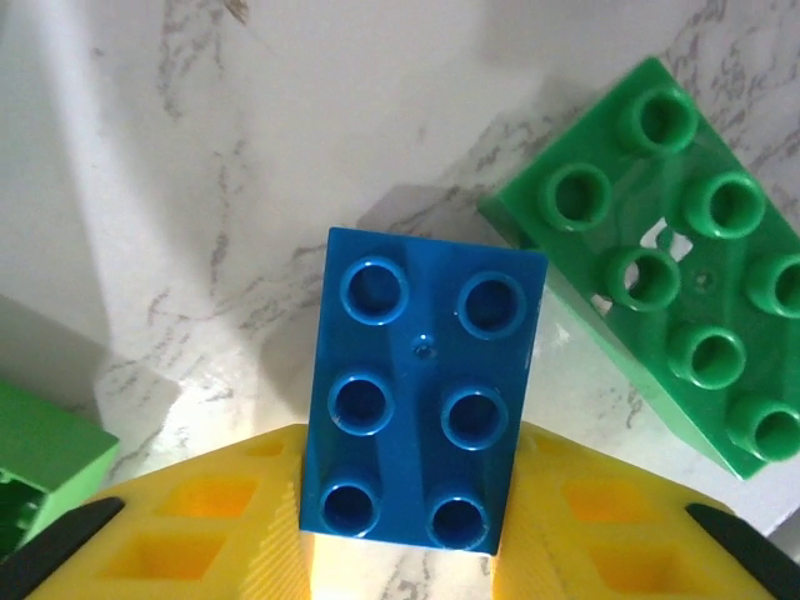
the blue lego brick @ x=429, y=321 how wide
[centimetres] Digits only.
3.1
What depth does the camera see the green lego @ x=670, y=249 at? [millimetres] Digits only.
77
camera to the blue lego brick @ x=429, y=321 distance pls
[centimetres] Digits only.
7.0
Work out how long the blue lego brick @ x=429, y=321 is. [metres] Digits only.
0.046
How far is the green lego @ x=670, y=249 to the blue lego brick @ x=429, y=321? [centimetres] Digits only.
4.1
